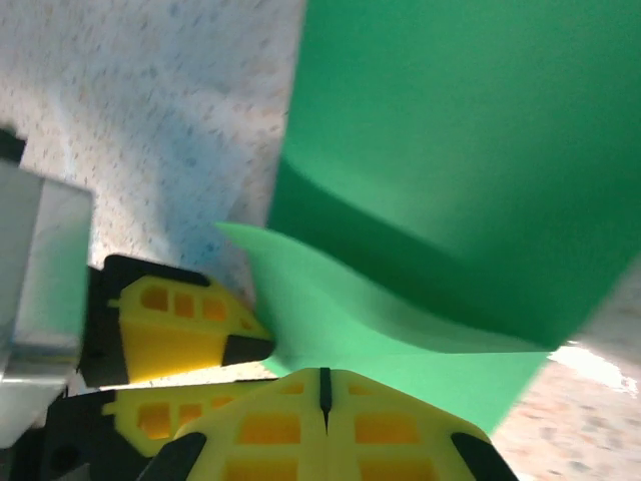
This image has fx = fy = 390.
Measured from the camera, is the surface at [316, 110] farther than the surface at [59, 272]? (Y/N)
Y
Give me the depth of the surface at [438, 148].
About 3.9 inches from the camera.
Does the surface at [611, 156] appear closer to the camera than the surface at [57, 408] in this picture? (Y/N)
Y
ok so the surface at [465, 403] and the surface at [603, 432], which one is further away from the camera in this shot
The surface at [465, 403] is farther.
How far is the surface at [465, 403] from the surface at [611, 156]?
~3.1 inches
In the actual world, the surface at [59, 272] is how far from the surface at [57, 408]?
They're about 2.4 inches apart.
